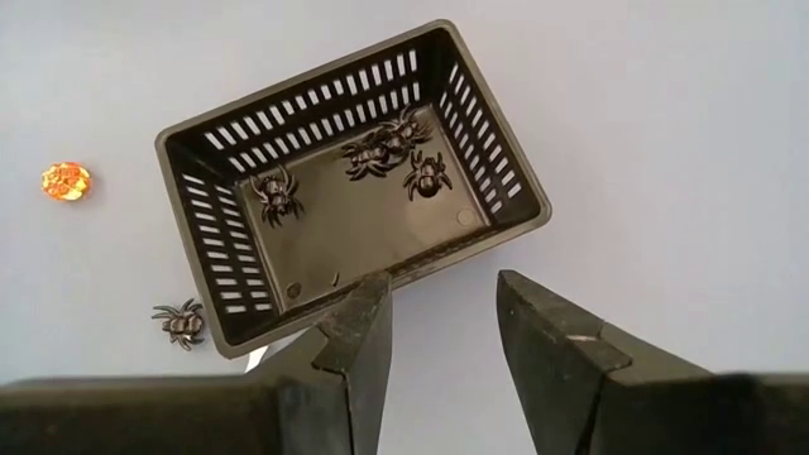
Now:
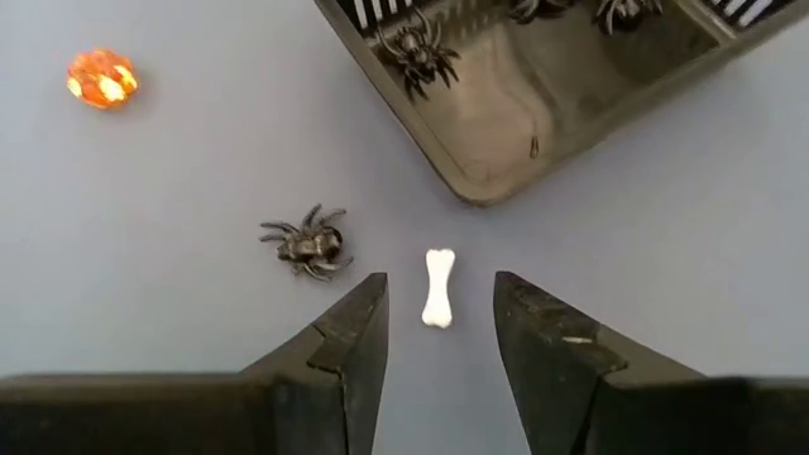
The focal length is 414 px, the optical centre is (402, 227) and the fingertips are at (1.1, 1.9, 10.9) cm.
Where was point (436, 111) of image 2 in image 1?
[283, 236]
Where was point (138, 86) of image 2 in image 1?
[90, 189]
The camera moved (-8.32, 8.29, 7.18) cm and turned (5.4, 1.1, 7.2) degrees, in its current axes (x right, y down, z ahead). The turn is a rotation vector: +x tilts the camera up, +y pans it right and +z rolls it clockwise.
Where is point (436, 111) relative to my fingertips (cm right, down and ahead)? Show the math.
In image 1: (283, 236)
Lens distortion: small
Without the rotation = (283, 236) rotated by (-5.4, -1.1, -7.2) degrees = (278, 291)
Shift in y = 291 - 111 = 180 px
Pixels from centre = 291 - 227 = 64 px
Depth = (focal length × move down - pixels from centre × move ahead) / shift = (414 × 8.29 - 64 × 7.18) / 180 = (3432.06 - 459.52) / 180 = 2972.54 / 180 = 16.5 cm
Right of the camera = (x - centre x) × depth / focal length = (436 - 402) × 16.5 / 414 = 1.4 cm
Down from the camera = (y - centre y) × depth / focal length = (111 - 227) × 16.5 / 414 = -4.6 cm
Offset = (right, down, depth) - fingertips = (1.4, -4.6, 16.5) - (1.1, 1.9, 10.9) = (0.3, -6.5, 5.6) cm
Between the fingers? no
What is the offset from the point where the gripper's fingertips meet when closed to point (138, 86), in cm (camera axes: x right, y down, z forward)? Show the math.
In image 1: (90, 189)
Lens distortion: small
Without the rotation = (90, 189) rotated by (-5.4, -1.1, -7.2) degrees = (77, 268)
Shift in y = 268 - 86 = 182 px
Pixels from centre = 268 - 227 = 41 px
Depth = (focal length × move down - pixels from centre × move ahead) / shift = (414 × 8.29 - 41 × 7.18) / 182 = (3432.06 - 294.38) / 182 = 3137.68 / 182 = 17.2 cm
Right of the camera ≈ -11.1 cm
Down from the camera ≈ -6.0 cm
Offset = (right, down, depth) - fingertips = (-11.1, -6.0, 17.2) - (1.1, 1.9, 10.9) = (-12.2, -7.9, 6.3) cm
Between the fingers? no
